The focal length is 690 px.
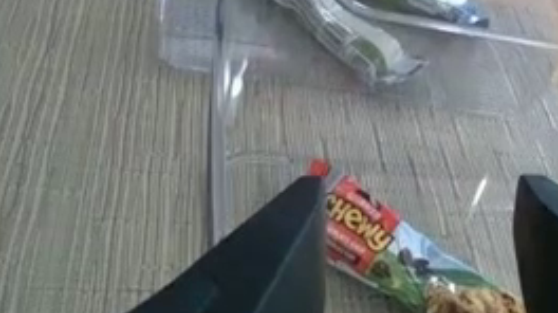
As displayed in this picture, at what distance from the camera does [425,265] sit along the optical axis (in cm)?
27.3

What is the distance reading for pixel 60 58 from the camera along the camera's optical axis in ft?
1.084

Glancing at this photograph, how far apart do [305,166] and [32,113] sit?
0.121m

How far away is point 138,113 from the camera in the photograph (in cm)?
32.1

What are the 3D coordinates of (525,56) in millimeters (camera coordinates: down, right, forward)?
(-52, 129, 347)

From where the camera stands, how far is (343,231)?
27.5 centimetres

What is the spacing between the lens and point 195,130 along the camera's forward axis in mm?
323

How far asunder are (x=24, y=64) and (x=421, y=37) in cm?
18.8

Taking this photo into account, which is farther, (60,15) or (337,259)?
(60,15)

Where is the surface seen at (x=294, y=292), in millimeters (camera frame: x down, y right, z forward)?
(16, 2, 82)

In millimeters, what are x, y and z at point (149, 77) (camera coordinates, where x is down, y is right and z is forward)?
(-38, -61, 336)

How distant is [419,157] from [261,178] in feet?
0.283

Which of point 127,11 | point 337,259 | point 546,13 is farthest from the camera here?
point 127,11

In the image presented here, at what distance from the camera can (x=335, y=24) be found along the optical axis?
329 mm

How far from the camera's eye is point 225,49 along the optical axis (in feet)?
1.182

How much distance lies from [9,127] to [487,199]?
221 mm

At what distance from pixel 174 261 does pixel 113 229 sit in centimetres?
2.7

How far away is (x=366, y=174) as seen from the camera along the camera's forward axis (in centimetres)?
33.0

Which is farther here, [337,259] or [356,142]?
[356,142]

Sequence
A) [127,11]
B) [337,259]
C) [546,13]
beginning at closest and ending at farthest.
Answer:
[337,259]
[546,13]
[127,11]

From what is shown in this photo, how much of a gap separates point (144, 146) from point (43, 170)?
0.138ft

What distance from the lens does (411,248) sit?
0.911ft

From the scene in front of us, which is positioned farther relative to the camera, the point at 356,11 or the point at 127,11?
the point at 127,11
